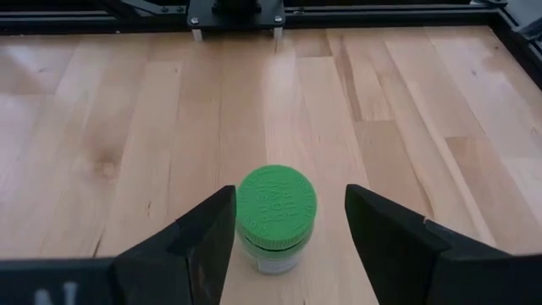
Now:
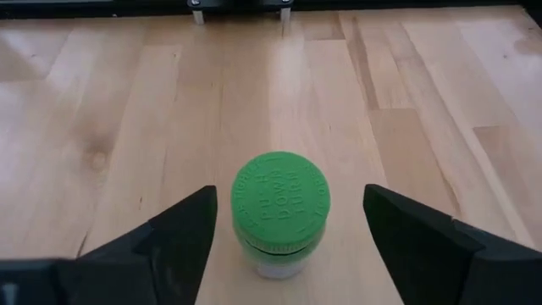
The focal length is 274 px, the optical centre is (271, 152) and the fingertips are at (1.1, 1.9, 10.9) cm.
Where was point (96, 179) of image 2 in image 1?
[107, 187]
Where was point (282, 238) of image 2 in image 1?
[278, 236]
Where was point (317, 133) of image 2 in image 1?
[307, 143]
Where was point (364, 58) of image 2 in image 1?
[350, 74]
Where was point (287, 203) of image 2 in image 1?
[282, 207]
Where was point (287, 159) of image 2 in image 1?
[280, 171]
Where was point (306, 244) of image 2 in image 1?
[298, 240]
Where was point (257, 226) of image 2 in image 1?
[258, 227]
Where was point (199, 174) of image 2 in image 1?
[202, 181]
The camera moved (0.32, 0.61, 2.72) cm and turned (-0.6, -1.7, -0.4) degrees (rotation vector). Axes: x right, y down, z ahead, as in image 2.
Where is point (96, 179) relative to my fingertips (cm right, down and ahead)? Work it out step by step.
In image 1: (107, 187)
Lens distortion: small
Without the rotation = (107, 187) rotated by (0.6, 1.7, 0.4) degrees = (118, 182)
Disparity in x = 118 - 96 = 22 px
Pixels from centre = 118 - 271 = -153 px
Depth = (focal length * move right - pixels from centre * move ahead) / disparity = (274 * 0.32 - (-153) * 2.72) / 22 = (87.68 - (-416.16)) / 22 = 503.84 / 22 = 22.9 cm
Right of the camera = (x - centre x) * depth / focal length = (96 - 271) * 22.9 / 274 = -14.6 cm
Down from the camera = (y - centre y) * depth / focal length = (179 - 152) * 22.9 / 274 = 2.3 cm
From the fingertips = (right, down, depth) - fingertips = (-14.6, 2.3, 22.9) - (1.1, 1.9, 10.9) = (-15.7, 0.4, 12.0) cm
Between the fingers? no
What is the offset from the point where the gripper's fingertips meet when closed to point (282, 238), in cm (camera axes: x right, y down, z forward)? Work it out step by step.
In image 1: (278, 236)
Lens distortion: small
Without the rotation = (278, 236) rotated by (0.6, 1.7, 0.4) degrees = (286, 233)
Disparity in y = 233 - 238 = -5 px, too small to triangulate
Depth by eye: about 11.7 cm
Right of the camera = (x - centre x) * depth / focal length = (282 - 271) * 11.7 / 274 = 0.5 cm
Down from the camera = (y - centre y) * depth / focal length = (238 - 152) * 11.7 / 274 = 3.7 cm
From the fingertips = (right, down, depth) - fingertips = (0.5, 3.7, 11.7) - (1.1, 1.9, 10.9) = (-0.6, 1.8, 0.8) cm
Between the fingers? no
